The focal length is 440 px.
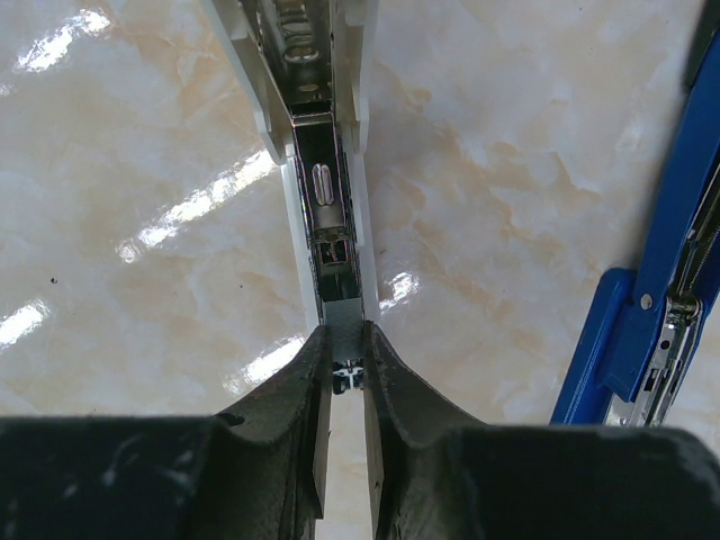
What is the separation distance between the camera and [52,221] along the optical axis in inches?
6.46

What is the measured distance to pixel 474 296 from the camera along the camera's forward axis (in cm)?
18.6

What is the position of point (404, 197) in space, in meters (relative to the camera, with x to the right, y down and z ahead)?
(0.017, -0.030, 0.171)

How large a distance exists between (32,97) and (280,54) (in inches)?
4.18

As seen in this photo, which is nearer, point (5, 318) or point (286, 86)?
point (286, 86)

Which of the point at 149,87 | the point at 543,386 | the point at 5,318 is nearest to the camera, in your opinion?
the point at 149,87

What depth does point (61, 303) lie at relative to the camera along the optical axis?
0.570 feet

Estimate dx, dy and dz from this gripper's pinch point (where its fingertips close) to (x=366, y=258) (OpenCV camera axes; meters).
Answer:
(0.006, -0.026, 0.026)

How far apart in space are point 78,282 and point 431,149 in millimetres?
147

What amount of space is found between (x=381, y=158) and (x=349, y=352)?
2.87 inches

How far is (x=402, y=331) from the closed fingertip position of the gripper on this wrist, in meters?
0.045

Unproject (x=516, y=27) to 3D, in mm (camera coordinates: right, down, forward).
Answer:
(56, -87, 155)

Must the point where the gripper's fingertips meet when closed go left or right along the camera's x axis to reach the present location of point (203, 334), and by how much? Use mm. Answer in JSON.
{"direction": "left", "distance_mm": 61}

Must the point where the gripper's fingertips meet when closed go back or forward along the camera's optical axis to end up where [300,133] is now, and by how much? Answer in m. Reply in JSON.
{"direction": "back", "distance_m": 0.025}

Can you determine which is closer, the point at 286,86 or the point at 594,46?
the point at 286,86

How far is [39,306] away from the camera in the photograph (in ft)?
0.570

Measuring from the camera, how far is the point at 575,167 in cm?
17.2

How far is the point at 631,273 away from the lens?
18.1 centimetres

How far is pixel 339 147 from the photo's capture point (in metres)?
0.129

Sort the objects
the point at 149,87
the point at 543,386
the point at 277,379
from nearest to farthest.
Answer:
1. the point at 277,379
2. the point at 149,87
3. the point at 543,386

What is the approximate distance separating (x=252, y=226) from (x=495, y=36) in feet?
0.369

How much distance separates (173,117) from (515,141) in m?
0.126

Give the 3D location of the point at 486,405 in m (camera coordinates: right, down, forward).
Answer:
(0.059, 0.061, 0.203)

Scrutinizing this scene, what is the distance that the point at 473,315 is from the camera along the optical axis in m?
0.189

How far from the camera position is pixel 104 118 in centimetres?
15.5

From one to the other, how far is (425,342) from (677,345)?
0.320 ft
